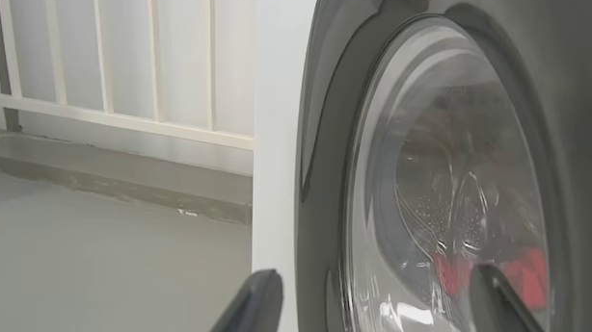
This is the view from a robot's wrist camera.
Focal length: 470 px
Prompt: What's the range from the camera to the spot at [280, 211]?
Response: 1.7 ft

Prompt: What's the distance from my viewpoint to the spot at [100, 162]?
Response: 5.8 ft

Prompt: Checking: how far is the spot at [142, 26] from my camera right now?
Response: 5.2 ft

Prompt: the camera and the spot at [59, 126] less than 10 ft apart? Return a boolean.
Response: true

